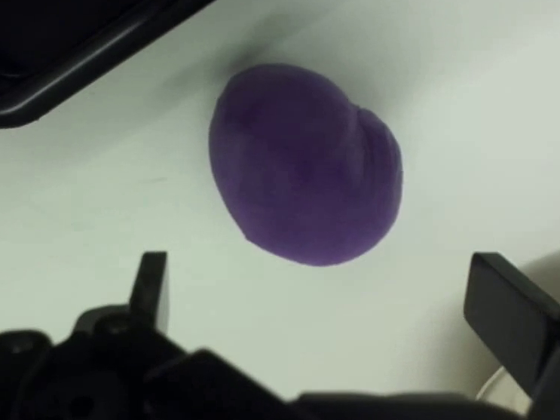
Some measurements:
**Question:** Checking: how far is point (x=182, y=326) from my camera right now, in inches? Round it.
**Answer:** 12 inches

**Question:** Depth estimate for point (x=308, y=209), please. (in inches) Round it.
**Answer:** 8 inches

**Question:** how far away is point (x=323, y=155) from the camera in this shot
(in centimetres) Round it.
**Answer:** 19 centimetres

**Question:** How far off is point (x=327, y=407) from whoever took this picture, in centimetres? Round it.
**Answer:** 10 centimetres

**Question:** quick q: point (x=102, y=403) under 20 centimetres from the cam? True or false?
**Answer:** true

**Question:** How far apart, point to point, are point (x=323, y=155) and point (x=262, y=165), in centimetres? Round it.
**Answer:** 2 centimetres

